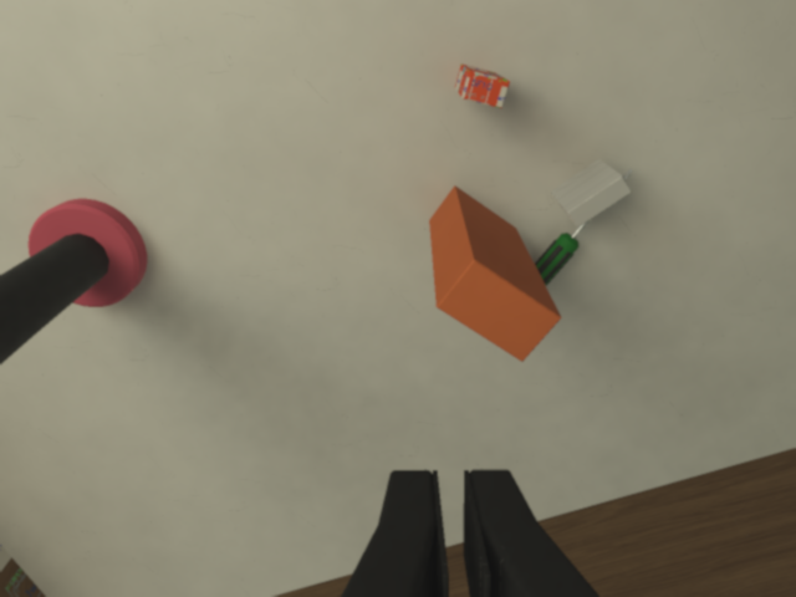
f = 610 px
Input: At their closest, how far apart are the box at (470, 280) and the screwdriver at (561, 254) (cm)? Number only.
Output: 2.9
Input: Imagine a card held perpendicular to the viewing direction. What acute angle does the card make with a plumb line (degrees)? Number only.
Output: 66
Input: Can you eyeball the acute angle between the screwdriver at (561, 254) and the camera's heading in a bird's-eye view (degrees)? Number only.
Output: 32
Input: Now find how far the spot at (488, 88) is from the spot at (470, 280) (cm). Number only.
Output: 13.0
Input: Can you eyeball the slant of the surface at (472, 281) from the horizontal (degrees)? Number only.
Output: 0
